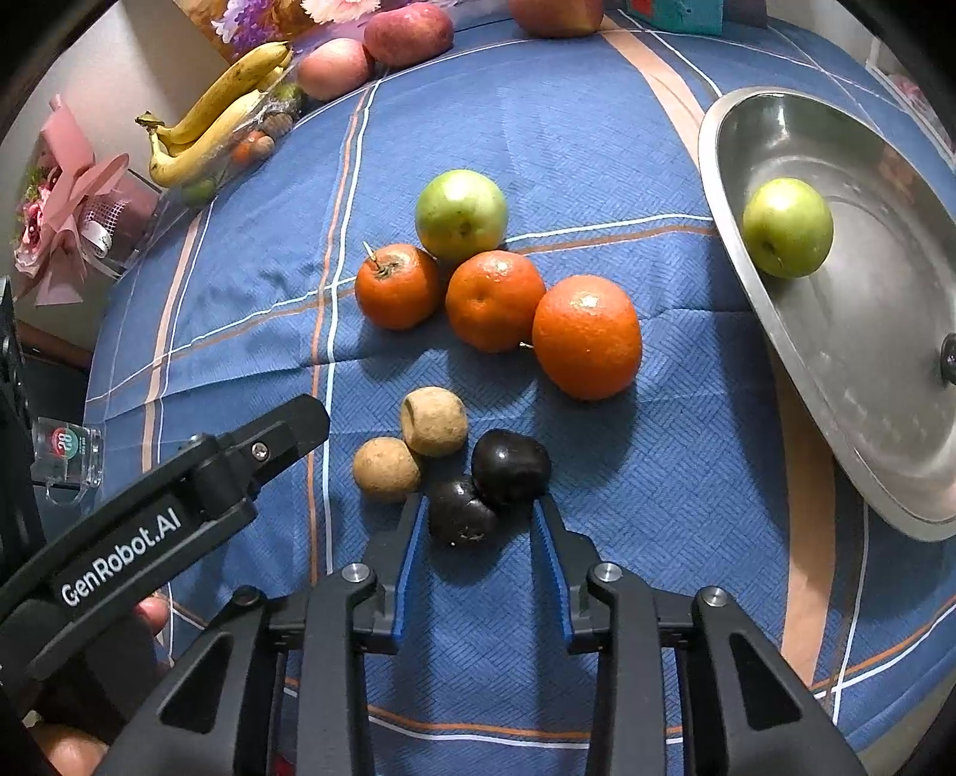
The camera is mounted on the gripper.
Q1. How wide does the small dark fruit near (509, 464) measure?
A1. 2.6 cm.

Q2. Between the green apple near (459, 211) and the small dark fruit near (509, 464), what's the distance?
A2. 8.8 cm.

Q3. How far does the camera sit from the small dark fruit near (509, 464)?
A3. 11.4 cm.

